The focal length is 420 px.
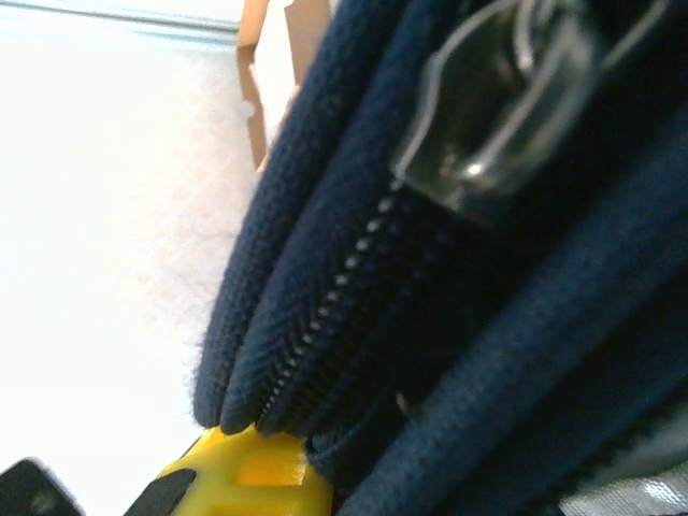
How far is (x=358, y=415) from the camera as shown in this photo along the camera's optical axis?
0.063 meters

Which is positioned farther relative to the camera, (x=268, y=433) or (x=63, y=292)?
(x=63, y=292)

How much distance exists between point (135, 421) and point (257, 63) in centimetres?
58.6

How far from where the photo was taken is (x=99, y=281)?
2.133 feet

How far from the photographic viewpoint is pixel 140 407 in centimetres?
66.3

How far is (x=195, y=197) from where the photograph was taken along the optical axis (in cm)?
71.9

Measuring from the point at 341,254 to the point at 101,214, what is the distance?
28.28 inches

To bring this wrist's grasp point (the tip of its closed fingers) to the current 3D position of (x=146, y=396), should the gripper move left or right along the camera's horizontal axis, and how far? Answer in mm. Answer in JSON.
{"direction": "left", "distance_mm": 314}

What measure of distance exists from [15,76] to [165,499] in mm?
791

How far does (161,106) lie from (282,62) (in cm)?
28.3

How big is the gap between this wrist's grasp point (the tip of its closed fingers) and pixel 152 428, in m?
0.692

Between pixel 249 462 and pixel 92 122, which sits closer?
pixel 249 462

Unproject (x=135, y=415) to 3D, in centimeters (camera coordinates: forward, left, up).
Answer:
(66.0, 32.7, -24.2)

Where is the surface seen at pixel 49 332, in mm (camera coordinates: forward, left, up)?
(618, 433, -105)

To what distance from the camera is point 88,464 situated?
2.060 ft

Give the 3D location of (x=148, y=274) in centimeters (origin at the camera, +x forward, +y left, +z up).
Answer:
(68.1, 31.5, -2.1)

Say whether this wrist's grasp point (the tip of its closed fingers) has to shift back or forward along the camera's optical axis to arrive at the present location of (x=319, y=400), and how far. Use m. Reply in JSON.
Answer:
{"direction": "back", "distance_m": 0.031}

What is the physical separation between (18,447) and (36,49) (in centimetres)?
58.3

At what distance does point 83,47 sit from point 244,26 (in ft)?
0.888

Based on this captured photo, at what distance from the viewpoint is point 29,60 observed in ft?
2.063

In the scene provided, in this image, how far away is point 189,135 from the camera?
72.1cm

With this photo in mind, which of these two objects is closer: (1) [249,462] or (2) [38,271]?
(1) [249,462]

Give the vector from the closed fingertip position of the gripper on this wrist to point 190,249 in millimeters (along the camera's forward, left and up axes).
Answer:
(618, 258, 56)

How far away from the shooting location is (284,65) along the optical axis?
532 millimetres

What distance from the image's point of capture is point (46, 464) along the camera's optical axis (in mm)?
607
